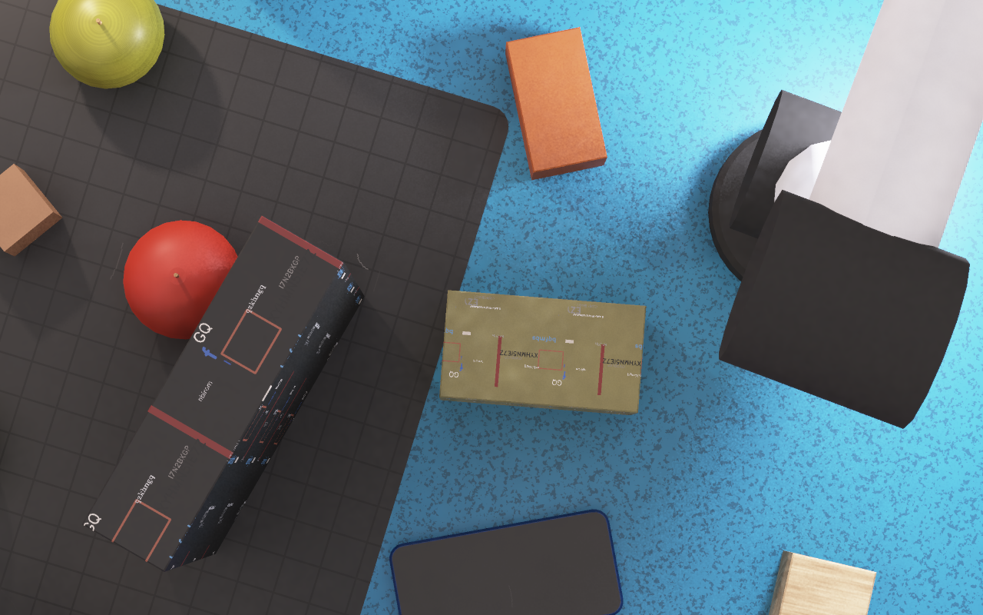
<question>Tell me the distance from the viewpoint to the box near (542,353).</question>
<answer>About 1.70 m</answer>
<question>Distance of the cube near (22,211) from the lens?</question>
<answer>About 1.74 m</answer>
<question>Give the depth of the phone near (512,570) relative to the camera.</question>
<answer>About 1.76 m</answer>
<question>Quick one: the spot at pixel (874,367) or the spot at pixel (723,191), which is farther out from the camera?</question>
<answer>The spot at pixel (723,191)</answer>
